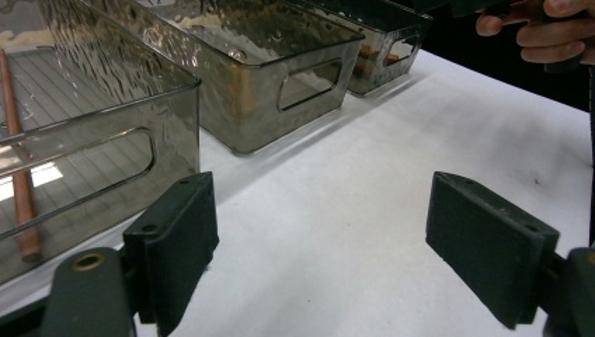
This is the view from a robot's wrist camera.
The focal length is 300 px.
- How far does the camera sit from the chopstick seen at (17,169)? Measure in centimeters.
= 11.7
- What distance separates pixel (28,207) from the camera? Measure in centimeters.
= 16.6
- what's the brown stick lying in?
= a see-through grey bin
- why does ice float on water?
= Ice floats because it is less dense than liquid water.
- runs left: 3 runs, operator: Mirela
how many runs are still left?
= There are 3 runs left.
- From the camera's point of view, is pixel (55,42) more than 10 centimeters away? Return a boolean.
= True
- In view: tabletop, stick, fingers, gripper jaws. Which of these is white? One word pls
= Tabletop
- Straight-line distance, pixel (55,42) to the chopstick seen at (17,169)? Measure in centimeters.
= 26.5
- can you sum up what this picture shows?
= A gripper with two dark jaws faces a white surface with a row of see-through grey bins, one holding a brown stick, and part of a hand at the top right.
